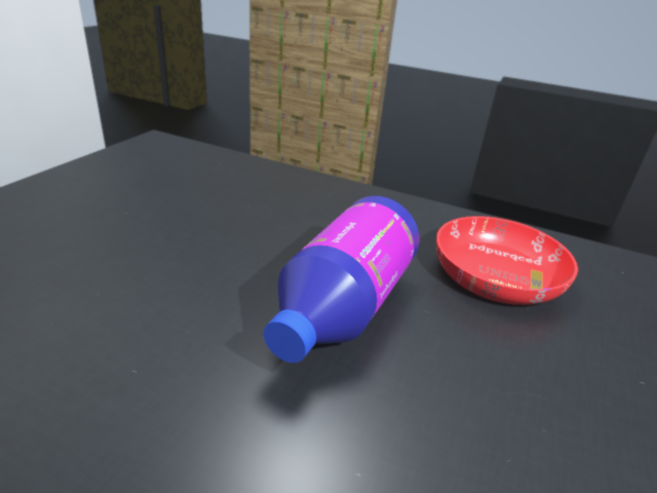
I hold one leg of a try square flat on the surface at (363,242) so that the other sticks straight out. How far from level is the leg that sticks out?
70°
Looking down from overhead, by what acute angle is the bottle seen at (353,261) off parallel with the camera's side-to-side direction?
63°
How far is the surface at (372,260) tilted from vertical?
49°
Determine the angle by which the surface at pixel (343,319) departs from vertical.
9°
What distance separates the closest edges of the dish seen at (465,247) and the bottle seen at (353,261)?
25 millimeters
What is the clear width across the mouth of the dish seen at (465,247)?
116 millimeters
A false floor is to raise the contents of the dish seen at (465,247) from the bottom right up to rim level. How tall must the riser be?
22 millimeters
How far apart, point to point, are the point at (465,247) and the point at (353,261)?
191 millimeters
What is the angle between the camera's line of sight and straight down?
58°
